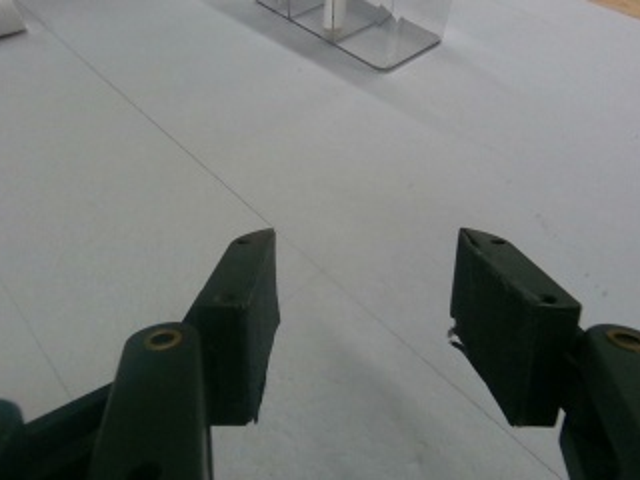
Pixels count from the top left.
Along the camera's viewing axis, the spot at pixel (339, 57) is 26.1 cm out.
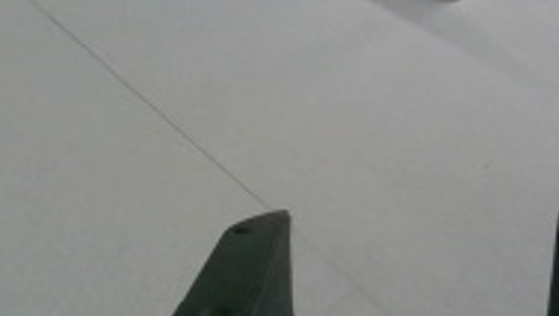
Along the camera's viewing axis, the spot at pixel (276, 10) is 26.4 cm out.
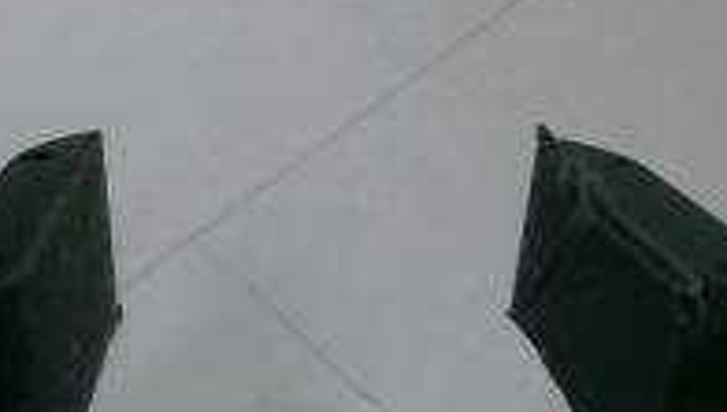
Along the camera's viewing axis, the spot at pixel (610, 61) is 25.5 cm out.
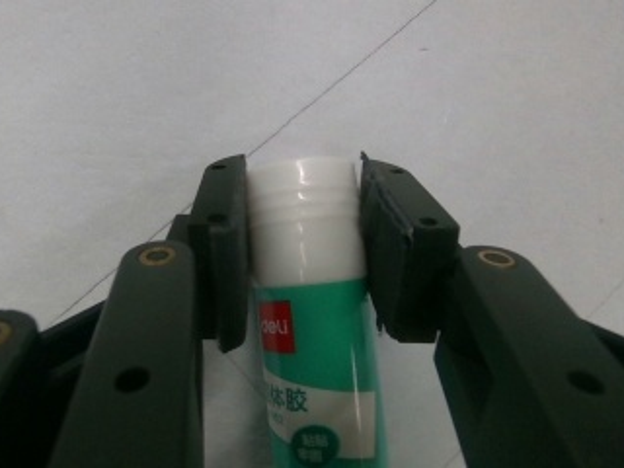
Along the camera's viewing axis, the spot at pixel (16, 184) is 9.8 cm out.
